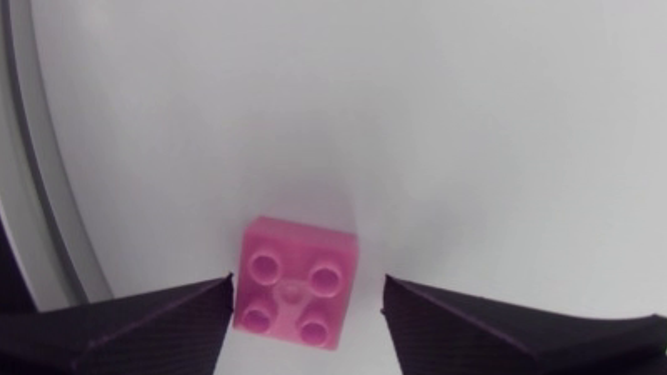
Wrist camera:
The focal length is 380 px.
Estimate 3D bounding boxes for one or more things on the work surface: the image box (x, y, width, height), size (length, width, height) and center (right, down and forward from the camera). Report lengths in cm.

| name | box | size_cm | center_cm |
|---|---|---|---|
| pink toy brick | [233, 217, 126, 133] | [3.2, 3.0, 2.3] | [-1.0, 2.6, 10.7] |

